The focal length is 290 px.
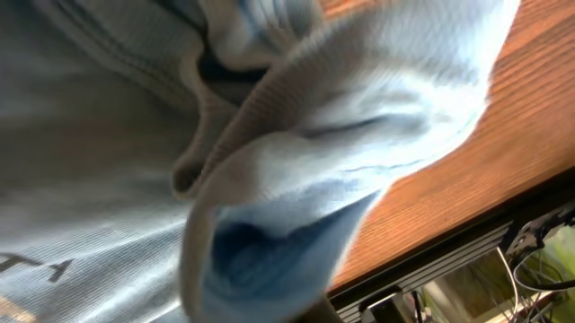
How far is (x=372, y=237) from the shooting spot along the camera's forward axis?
244mm

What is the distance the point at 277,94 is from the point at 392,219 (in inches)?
7.46

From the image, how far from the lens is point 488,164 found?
0.771 ft

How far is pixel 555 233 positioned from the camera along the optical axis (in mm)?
309

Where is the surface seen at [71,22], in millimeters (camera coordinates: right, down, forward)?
(-57, -37, 76)

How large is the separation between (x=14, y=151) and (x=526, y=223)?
1.247 ft

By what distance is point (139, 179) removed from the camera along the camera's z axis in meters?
0.096

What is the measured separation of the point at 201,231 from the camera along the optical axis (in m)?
0.077

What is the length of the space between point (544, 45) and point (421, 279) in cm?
23.3

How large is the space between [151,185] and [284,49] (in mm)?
63

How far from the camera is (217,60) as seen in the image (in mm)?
93

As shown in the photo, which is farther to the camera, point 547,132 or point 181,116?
point 547,132

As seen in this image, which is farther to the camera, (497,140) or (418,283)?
(418,283)

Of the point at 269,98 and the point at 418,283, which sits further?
the point at 418,283

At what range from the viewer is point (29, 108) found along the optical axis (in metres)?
0.081

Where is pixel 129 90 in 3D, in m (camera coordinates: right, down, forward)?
(-0.050, -0.023, 0.091)

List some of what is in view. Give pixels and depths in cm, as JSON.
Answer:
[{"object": "T-shirt", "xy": [314, 135], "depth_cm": 8.6}]

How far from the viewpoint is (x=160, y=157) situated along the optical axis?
9.8cm
